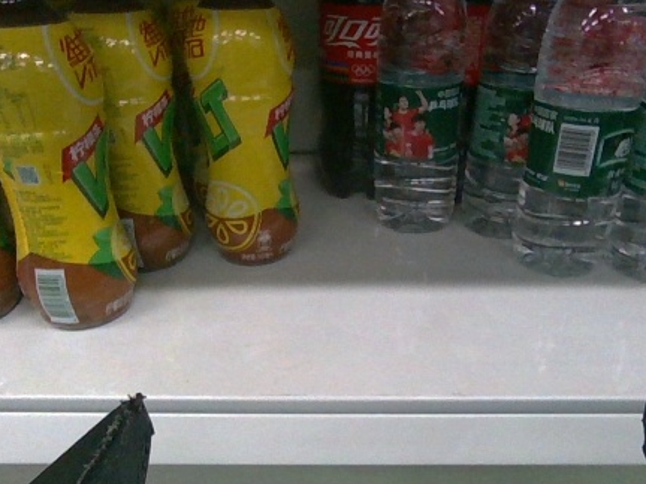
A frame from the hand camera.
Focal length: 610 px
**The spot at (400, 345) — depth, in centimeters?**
It's about 34.9 centimeters away.

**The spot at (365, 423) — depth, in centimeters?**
It's about 30.2 centimeters away.

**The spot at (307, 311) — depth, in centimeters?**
It's about 38.3 centimeters away.

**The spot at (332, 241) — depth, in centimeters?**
It's about 47.1 centimeters away.

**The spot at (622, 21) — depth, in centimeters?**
It's about 35.1 centimeters away.

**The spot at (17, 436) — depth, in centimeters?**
It's about 30.8 centimeters away.

